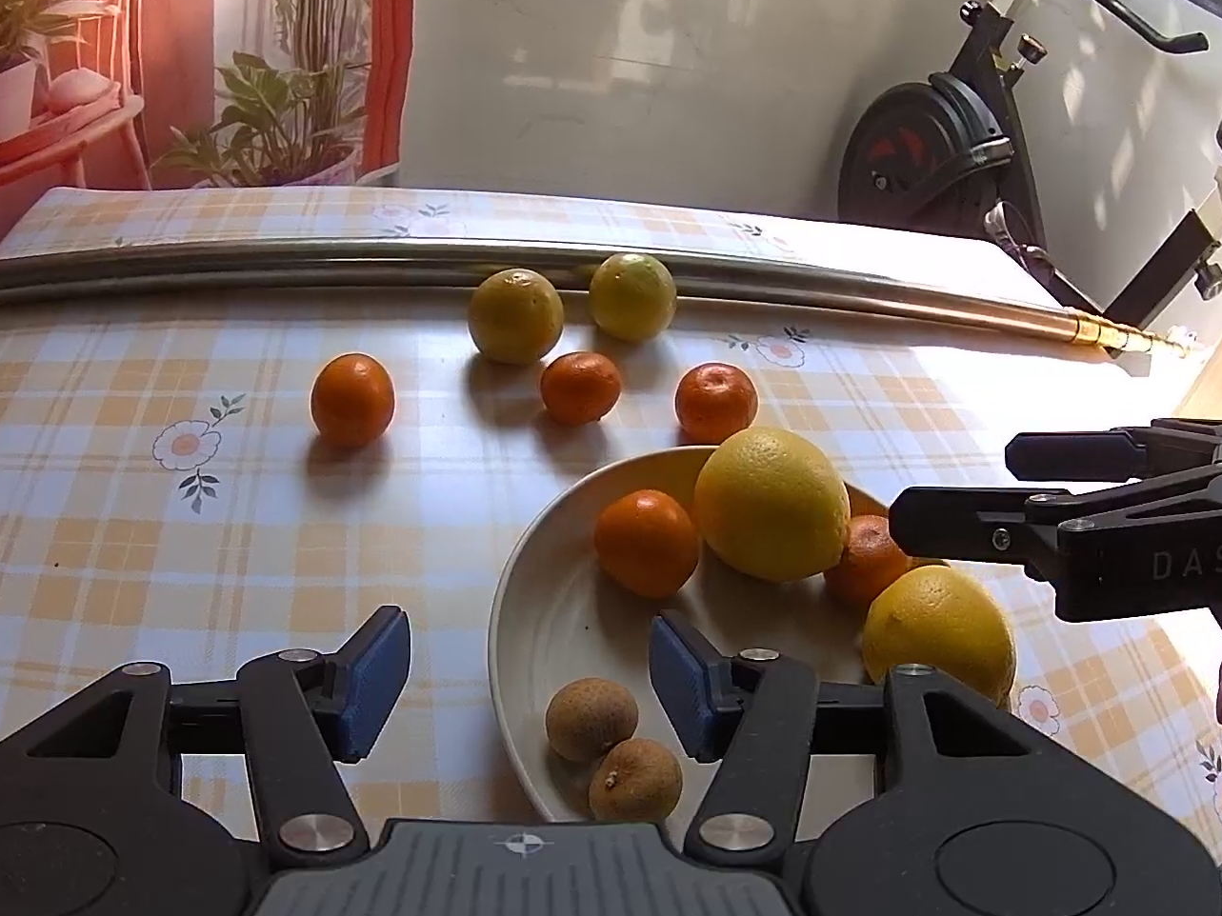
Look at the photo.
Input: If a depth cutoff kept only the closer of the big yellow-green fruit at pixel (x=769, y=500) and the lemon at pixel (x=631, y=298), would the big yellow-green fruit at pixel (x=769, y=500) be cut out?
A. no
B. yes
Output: A
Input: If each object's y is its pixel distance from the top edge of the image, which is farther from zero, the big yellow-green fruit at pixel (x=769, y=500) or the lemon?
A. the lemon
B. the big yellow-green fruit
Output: B
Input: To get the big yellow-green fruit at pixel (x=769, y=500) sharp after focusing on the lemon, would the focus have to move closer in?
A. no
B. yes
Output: B
